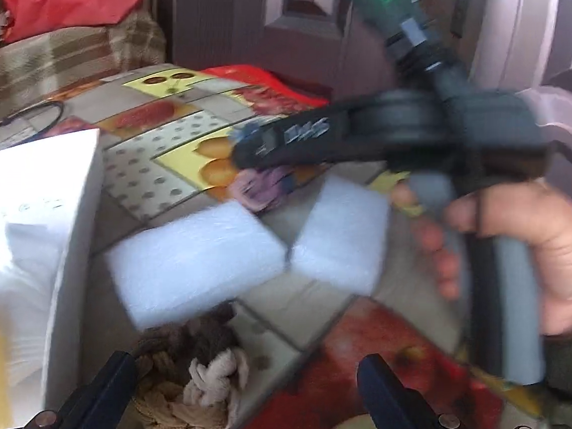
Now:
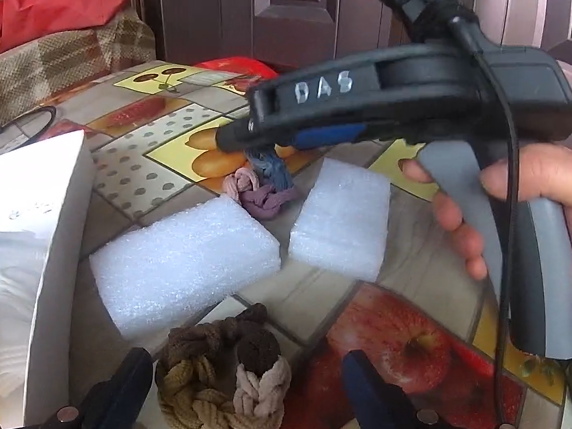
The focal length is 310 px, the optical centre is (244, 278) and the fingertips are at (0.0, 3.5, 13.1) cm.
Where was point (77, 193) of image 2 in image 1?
[91, 192]
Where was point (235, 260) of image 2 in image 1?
[245, 263]
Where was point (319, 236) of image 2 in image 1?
[319, 251]
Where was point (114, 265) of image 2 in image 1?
[130, 263]
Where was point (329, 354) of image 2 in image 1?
[324, 360]
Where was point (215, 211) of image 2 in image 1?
[226, 216]
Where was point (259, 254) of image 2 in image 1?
[267, 259]
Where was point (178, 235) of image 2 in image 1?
[191, 236]
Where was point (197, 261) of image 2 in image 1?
[210, 262]
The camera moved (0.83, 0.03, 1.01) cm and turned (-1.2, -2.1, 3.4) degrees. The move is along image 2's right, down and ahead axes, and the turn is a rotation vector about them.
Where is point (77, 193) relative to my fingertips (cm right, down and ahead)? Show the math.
Match in image 1: (91, 192)
Lens distortion: too large to triangulate
Depth by eye ≈ 16.5 cm
Right of the camera ≈ -10.3 cm
Down from the camera ≈ -5.2 cm
Offset = (right, down, depth) - fingertips = (-10.3, -5.2, 16.5) - (0.0, 3.5, 13.1) = (-10.3, -8.7, 3.4) cm
Would the fingertips close on that exact spot? no
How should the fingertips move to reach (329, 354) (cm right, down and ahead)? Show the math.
Match in image 1: (324, 360)
Lens distortion: too large to triangulate
Depth by eye ≈ 13.0 cm
Right of the camera ≈ 3.7 cm
Down from the camera ≈ 3.3 cm
Offset = (right, down, depth) - fingertips = (3.7, 3.3, 13.0) - (0.0, 3.5, 13.1) = (3.7, -0.2, -0.1) cm
Would the fingertips close on that exact spot? maybe
